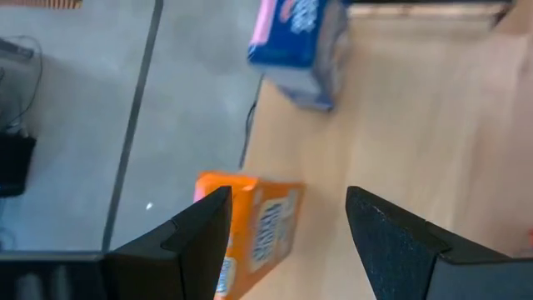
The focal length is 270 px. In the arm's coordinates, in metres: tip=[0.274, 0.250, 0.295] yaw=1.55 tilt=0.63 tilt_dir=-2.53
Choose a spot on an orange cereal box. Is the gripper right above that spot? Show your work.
Orange cereal box: at (267, 199)
Where the gripper would land: (347, 195)
Offset right in the picture ≈ -0.036 m
Offset up in the picture ≈ -0.002 m
Picture right, in the arm's axes = (cos(yaw), sin(yaw)) = (cos(1.55), sin(1.55)) = (0.021, 1.000)
Picture up, in the arm's axes = (-sin(yaw), cos(yaw)) = (-1.000, 0.021)
Move = offset right × picture right + offset up × picture up = -0.036 × (0.021, 1.000) + (-0.002) × (-1.000, 0.021) = (0.001, -0.036) m
Target = tip + move = (0.274, 0.250) + (0.001, -0.036) = (0.275, 0.214) m
Length of the move = √(0.001² + (-0.036)²) = 0.036 m
Lined up (within 0.02 m)? 0.036 ≥ 0.02, so no
